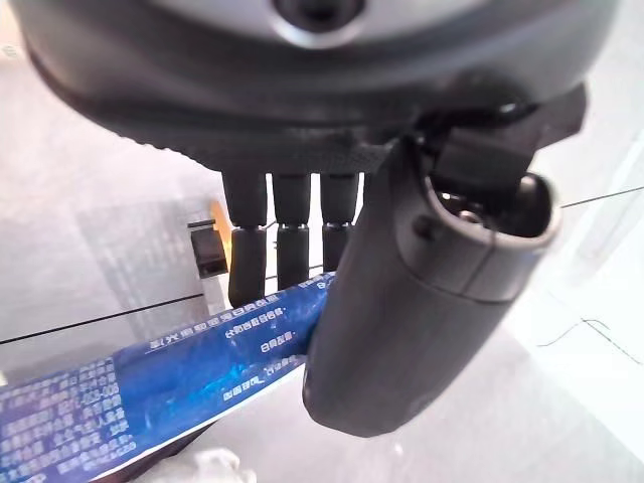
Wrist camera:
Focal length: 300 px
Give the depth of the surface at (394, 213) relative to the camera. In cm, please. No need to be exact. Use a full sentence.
From the lens, the surface at (394, 213) is about 6 cm away.
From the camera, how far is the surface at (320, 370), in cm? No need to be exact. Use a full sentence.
The camera sees the surface at (320, 370) at a depth of 9 cm.
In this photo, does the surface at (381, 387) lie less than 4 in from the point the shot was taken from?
Yes.
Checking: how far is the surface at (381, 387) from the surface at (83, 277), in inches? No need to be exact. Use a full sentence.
The distance of the surface at (381, 387) from the surface at (83, 277) is about 20 in.
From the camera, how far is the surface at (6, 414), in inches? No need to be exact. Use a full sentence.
The z-distance from the camera to the surface at (6, 414) is 3 in.
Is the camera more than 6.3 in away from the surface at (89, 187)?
Yes.
